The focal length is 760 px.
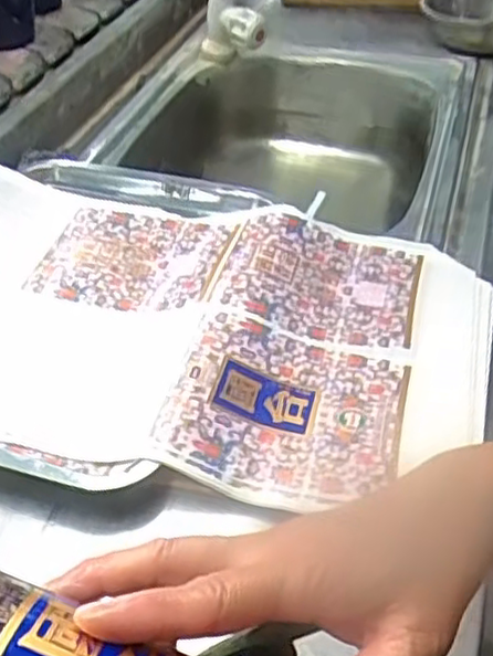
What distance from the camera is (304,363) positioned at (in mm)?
516

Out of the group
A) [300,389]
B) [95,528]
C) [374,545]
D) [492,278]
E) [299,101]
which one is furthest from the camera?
[299,101]

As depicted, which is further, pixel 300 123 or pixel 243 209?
pixel 300 123

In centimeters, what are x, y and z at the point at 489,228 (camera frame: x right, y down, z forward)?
(20.5, -8.2, 68.7)

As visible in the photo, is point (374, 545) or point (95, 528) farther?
point (95, 528)

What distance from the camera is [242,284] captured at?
1.830 feet

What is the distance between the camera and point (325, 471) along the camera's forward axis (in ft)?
1.46

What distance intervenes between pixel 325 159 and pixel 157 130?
0.23 meters

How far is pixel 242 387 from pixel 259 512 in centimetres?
8.9

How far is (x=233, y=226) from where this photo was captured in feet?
2.09

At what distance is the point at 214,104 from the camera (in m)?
1.03

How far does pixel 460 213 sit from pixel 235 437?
1.142 feet

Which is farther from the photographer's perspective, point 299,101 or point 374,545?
point 299,101

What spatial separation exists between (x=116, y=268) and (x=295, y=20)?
68.0cm

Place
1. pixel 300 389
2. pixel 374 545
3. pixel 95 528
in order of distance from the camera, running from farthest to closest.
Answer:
pixel 300 389 > pixel 95 528 > pixel 374 545

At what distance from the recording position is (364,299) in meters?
0.58

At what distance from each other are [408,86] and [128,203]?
43.5cm

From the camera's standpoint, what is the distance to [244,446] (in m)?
0.45

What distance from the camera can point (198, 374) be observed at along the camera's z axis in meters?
0.48

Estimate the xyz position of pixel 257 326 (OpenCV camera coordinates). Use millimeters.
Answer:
(6, 0, 528)

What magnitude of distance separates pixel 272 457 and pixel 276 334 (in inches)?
4.32

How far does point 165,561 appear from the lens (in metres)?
0.27

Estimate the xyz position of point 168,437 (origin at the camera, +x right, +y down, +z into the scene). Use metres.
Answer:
(-0.046, 0.065, 0.435)
